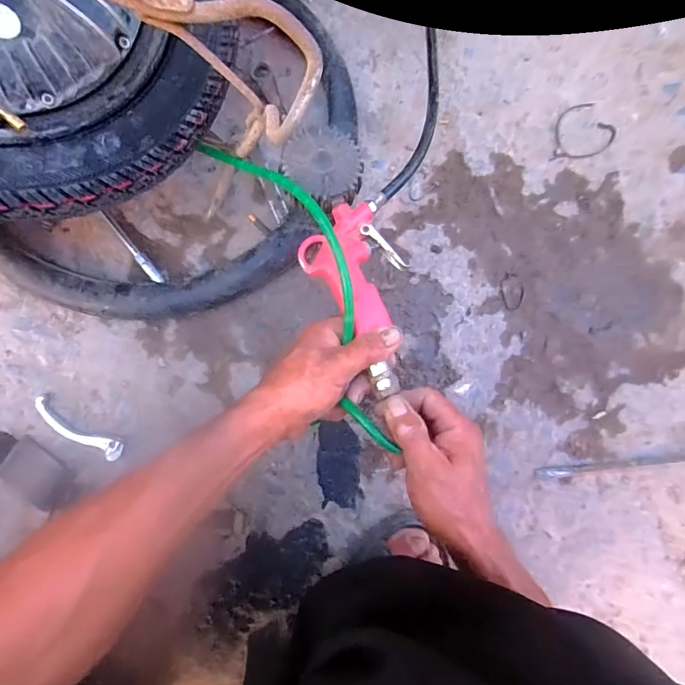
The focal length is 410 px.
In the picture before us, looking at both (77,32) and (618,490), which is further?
(618,490)

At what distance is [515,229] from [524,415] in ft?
0.742

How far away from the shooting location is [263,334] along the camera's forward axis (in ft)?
1.601

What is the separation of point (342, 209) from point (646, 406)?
445 millimetres

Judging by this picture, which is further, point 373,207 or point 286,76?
point 286,76

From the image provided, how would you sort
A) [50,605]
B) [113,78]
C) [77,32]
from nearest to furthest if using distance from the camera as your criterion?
[50,605]
[77,32]
[113,78]

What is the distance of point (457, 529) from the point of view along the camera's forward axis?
0.297m

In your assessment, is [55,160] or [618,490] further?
[618,490]

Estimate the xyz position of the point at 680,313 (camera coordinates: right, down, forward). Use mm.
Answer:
(416, -36, 507)

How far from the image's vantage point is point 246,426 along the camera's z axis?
0.999ft

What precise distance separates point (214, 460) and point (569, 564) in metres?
0.468

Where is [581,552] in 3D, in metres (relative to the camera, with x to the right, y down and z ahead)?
(0.296, 0.260, 0.510)

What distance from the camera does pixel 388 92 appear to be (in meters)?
0.483

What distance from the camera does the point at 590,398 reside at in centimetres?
50.4

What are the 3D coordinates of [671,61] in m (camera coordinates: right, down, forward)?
(0.393, -0.335, 0.492)

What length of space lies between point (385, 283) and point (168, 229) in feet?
0.851

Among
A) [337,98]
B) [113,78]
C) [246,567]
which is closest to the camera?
[113,78]

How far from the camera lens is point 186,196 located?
48.1 cm

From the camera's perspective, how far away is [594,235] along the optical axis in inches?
19.71

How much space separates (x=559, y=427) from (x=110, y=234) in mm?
581

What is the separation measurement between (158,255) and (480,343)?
39.7 cm

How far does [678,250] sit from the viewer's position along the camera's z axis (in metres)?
0.502

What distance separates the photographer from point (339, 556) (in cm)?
49.4
